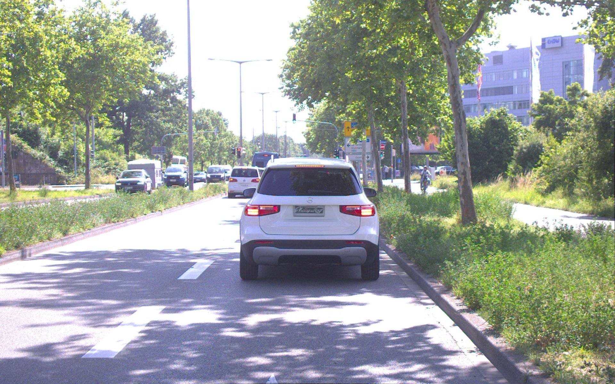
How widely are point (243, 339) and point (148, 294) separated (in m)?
3.68

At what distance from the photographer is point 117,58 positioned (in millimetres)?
68249

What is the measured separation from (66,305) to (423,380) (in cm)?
532

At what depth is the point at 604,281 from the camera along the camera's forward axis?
12.3 metres

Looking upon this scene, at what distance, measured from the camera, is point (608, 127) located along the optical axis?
35.1 metres

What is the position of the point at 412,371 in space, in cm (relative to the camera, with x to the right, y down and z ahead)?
(80, 137, 826)

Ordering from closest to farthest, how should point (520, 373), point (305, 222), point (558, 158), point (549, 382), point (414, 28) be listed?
point (549, 382)
point (520, 373)
point (305, 222)
point (414, 28)
point (558, 158)

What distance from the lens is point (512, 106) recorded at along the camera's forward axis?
69870 mm

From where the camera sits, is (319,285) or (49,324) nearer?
(49,324)

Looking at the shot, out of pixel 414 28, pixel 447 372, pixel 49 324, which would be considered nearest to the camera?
pixel 447 372

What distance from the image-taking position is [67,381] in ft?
25.4

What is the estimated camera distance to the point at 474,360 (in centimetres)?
860

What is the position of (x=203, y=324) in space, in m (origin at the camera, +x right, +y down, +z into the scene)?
(-0.98, 1.31, 10.57)

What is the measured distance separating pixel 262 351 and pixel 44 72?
4670 centimetres

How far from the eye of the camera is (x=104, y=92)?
232ft

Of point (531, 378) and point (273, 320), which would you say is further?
point (273, 320)

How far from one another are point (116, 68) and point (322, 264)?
57.5 metres

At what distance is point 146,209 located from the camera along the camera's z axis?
30095 mm

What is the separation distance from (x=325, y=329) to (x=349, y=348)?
101 cm

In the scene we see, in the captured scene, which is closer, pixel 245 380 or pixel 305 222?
pixel 245 380

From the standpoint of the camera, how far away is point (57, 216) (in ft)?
72.8

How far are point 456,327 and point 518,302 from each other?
117 centimetres

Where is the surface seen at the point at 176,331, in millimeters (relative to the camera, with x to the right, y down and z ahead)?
(-1176, 1304, 10045)
